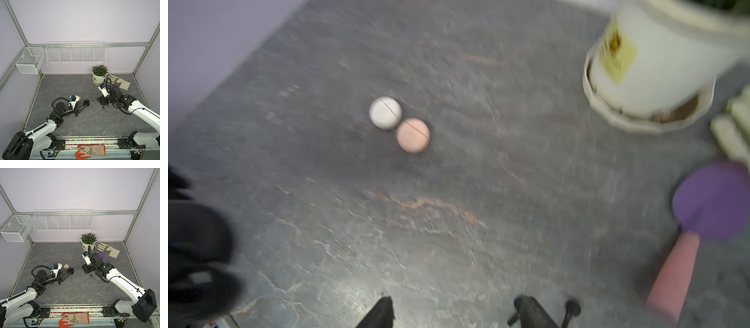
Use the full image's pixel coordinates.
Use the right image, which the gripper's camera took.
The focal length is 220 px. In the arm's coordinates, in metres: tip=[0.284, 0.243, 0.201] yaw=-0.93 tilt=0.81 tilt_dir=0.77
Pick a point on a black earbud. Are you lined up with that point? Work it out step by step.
Black earbud: pixel (569, 311)
Where the gripper would land if lowered straight down: (474, 280)
Offset right in the image ≈ 0.108 m
Offset up in the image ≈ -0.029 m
Image right, in the arm's axes = (cos(yaw), sin(yaw)) = (cos(-0.93), sin(-0.93)) = (0.598, -0.802)
Image up, in the arm's axes = (-sin(yaw), cos(yaw)) = (0.802, 0.598)
Move = offset right × image right + offset up × image up = 0.108 × (0.598, -0.802) + (-0.029) × (0.802, 0.598) = (0.041, -0.104) m
New position = tip + move = (0.284, 0.243) + (0.041, -0.104) = (0.325, 0.139) m
Distance to move = √(0.041² + (-0.104)²) = 0.112 m
Lined up (within 0.02 m)? 0.112 ≥ 0.02, so no
